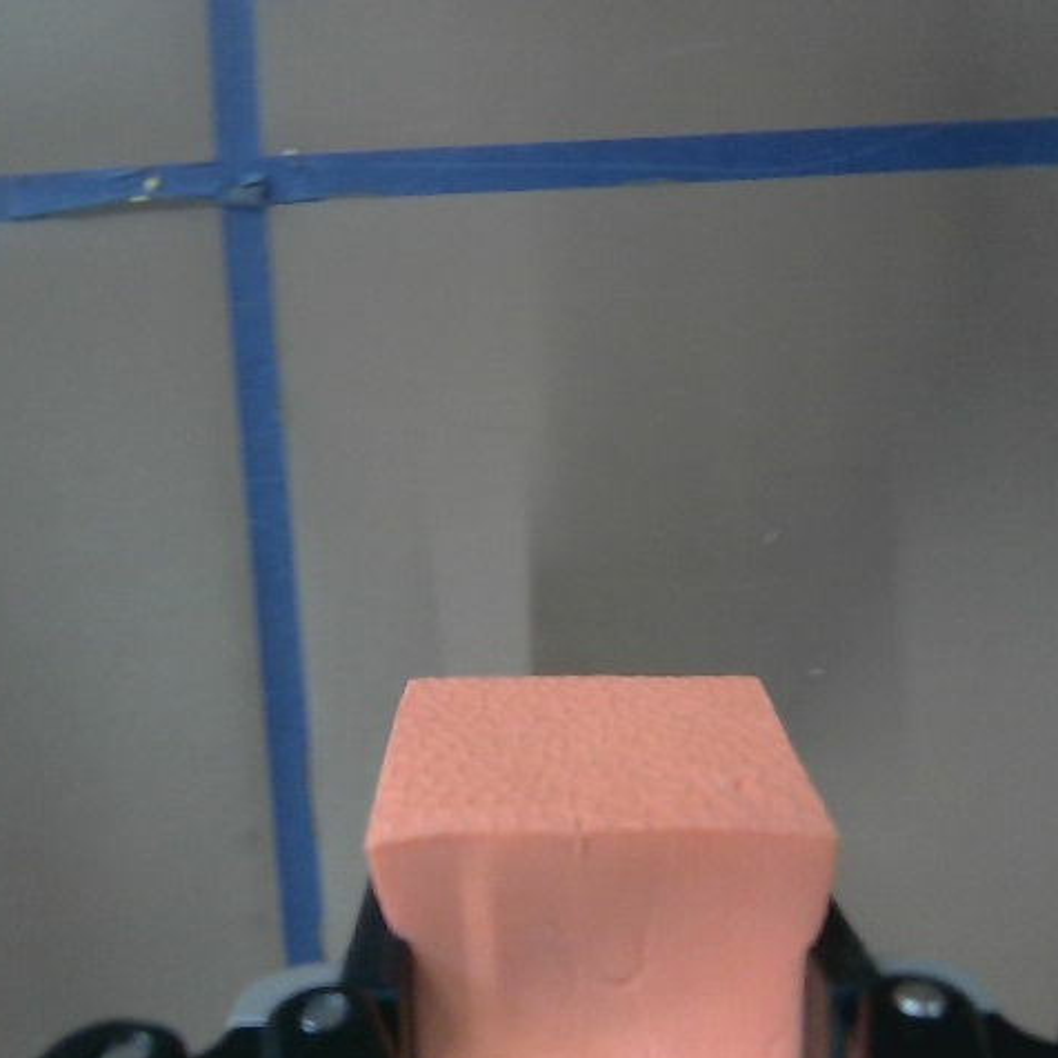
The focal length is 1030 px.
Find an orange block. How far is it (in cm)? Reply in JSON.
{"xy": [603, 854], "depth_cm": 12.4}
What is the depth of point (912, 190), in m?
0.22
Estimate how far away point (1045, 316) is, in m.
0.23
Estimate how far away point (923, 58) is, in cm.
21.9
